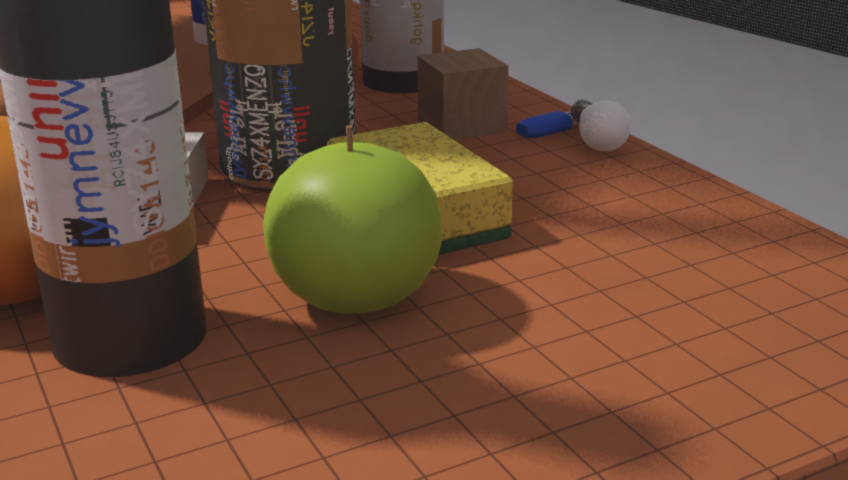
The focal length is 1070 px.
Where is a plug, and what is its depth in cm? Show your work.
Position in the image: (545, 124)
Edges: (516, 131), (572, 118)
Size in pixels = √((572 - 516)² + (131 - 118)²) = 57 px
Real size ≈ 3.6 cm
Distance from the camera = focal length × real size / size in pixels = 1070 × 3.6 / 57 = 67.6 cm
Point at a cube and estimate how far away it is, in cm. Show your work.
Position in the image: (463, 93)
Edges: (418, 94), (507, 93)
Size in pixels = √((507 - 418)² + (94 - 93)²) = 89 px
Real size ≈ 5.5 cm
Distance from the camera = focal length × real size / size in pixels = 1070 × 5.5 / 89 = 66.1 cm
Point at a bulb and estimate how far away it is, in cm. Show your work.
Position in the image: (601, 124)
Edges: (579, 124), (630, 128)
Size in pixels = √((630 - 579)² + (128 - 124)²) = 51 px
Real size ≈ 2.8 cm
Distance from the camera = focal length × real size / size in pixels = 1070 × 2.8 / 51 = 58.7 cm
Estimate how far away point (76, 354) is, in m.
0.398
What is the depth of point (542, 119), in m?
0.625
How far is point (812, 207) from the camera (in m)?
2.467
